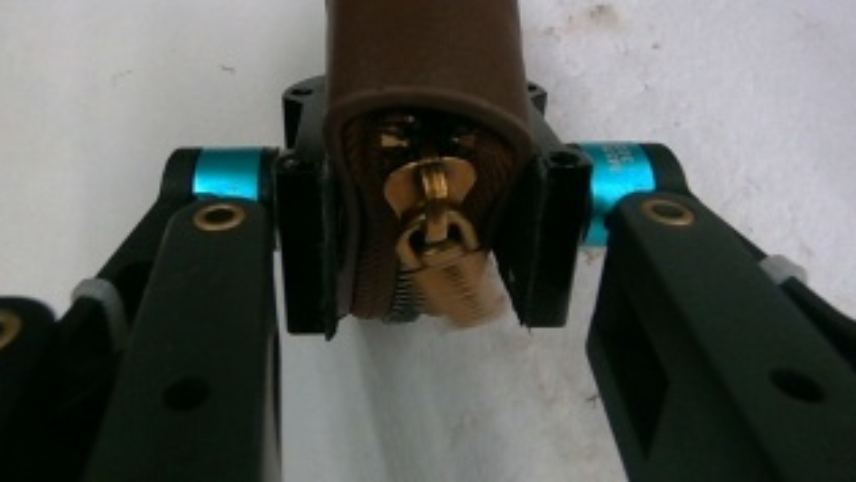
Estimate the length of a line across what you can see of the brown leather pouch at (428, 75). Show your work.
Actual size ≈ 3.0 cm
Endpoints: (329, 75), (524, 75)
Size in the image = 524 - 329 = 195 px
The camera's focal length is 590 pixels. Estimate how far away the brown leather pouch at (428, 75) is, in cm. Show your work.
Depth = focal length × actual size / size in the image = 590 × 3.0 / 195 = 9.1 cm
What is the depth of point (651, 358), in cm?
7.1
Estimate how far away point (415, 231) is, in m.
0.09
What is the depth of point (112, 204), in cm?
16.2
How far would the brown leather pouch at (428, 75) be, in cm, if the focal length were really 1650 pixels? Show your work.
Depth = focal length × actual size / size in the image = 1650 × 3.0 / 195 = 25.4 cm
